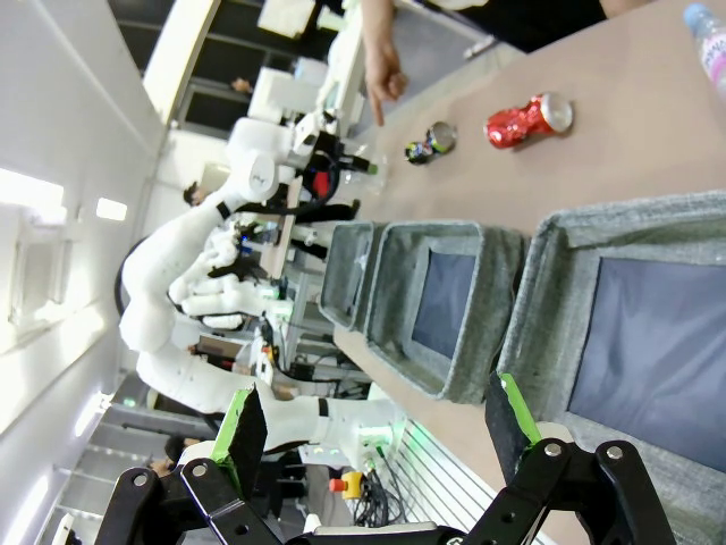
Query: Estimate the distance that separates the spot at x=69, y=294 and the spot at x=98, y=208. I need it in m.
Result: 0.86m
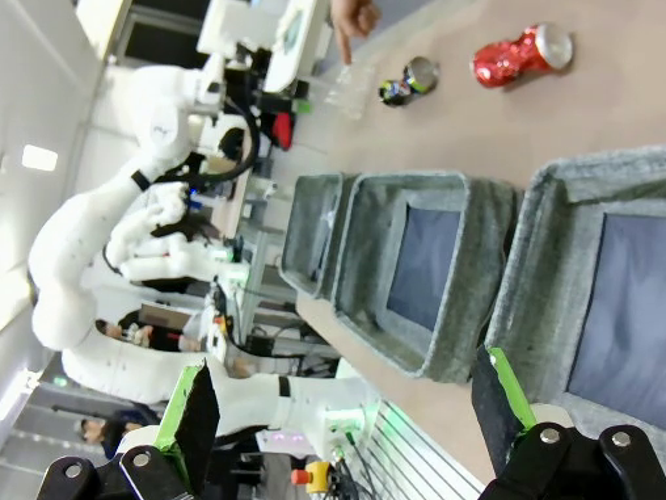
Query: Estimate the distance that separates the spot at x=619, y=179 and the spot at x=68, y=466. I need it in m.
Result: 0.36m
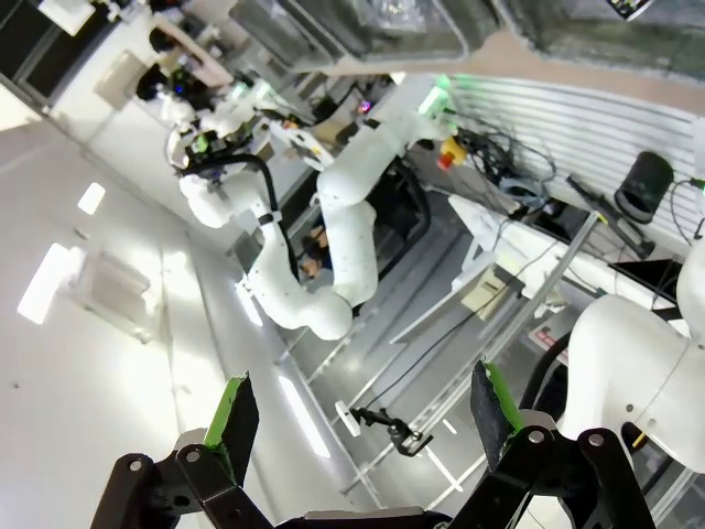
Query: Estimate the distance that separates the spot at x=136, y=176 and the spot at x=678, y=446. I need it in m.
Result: 6.24m
